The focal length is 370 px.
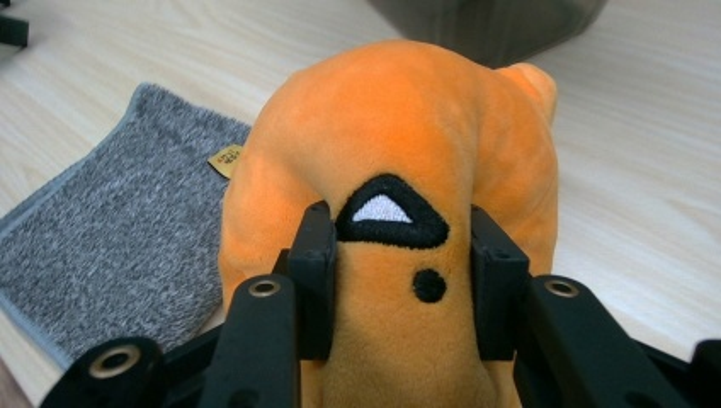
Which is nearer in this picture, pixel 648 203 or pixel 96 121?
pixel 648 203

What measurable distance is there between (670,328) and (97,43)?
44.6 centimetres

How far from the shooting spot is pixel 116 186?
0.21m

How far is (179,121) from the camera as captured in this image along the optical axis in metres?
0.23

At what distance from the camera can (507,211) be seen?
105 millimetres

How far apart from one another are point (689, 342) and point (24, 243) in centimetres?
32.7

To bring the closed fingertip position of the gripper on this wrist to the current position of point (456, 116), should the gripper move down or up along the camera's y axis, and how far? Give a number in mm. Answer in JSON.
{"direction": "up", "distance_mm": 27}

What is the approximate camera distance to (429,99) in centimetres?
8.5

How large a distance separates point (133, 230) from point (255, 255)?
0.13 m

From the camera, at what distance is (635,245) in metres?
0.18

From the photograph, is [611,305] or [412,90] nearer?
[412,90]

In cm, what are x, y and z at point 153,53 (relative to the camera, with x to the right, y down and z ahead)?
(-17.1, -12.5, 30.5)

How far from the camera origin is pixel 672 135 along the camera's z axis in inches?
8.19

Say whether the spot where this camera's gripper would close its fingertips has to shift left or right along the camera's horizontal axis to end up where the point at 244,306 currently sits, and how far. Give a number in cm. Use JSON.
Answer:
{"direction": "left", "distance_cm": 2.8}

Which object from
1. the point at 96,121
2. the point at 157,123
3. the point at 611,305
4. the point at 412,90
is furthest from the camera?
the point at 96,121

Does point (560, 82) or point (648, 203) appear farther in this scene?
point (560, 82)

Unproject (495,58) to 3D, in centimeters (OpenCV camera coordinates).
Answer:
(8.8, -9.4, 23.9)

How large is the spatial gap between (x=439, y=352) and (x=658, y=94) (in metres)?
0.25

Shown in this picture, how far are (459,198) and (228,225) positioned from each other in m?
0.07

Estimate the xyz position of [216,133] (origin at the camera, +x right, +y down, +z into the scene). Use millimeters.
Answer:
(-87, -43, 224)

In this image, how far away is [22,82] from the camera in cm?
30.5

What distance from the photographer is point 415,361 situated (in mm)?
69

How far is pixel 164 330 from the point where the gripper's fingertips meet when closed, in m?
0.12

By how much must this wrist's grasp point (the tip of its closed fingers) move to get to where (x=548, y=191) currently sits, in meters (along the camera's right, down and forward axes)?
(0.050, -0.010, 0.003)

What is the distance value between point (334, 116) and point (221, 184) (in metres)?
0.14

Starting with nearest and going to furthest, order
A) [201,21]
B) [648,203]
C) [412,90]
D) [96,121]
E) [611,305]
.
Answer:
[412,90] → [611,305] → [648,203] → [96,121] → [201,21]

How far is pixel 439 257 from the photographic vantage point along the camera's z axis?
74 millimetres
